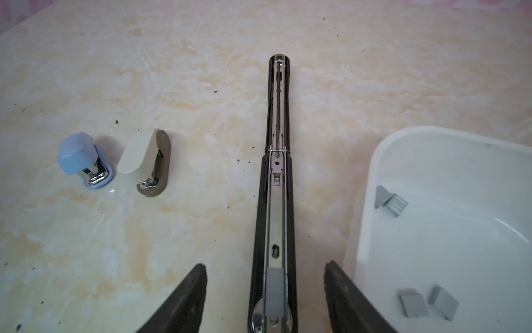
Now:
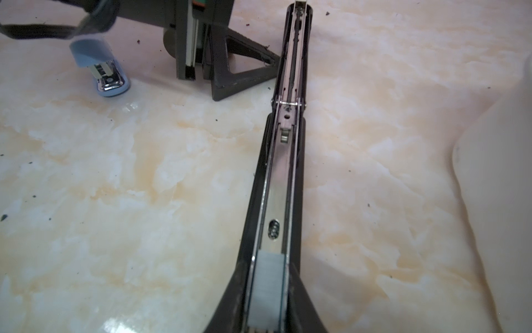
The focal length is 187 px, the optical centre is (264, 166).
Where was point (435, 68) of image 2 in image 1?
[377, 121]
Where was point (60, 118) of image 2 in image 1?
[54, 217]
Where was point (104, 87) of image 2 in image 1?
[91, 181]
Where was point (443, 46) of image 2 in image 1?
[384, 96]
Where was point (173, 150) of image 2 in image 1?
[160, 236]
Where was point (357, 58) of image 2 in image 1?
[312, 118]
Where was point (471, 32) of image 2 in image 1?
[406, 79]
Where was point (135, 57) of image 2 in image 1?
[115, 140]
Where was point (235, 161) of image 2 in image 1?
[214, 240]
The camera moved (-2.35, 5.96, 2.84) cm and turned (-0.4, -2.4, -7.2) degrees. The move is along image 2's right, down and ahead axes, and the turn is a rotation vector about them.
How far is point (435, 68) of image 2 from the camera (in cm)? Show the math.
Same point in image 1: (377, 121)
Lens distortion: small, but non-square pixels can throw off triangulation
Depth by eye: about 18.9 cm
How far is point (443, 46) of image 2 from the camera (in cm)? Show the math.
Same point in image 1: (384, 96)
Lens distortion: small, but non-square pixels can throw off triangulation
Depth by eye: about 20.7 cm
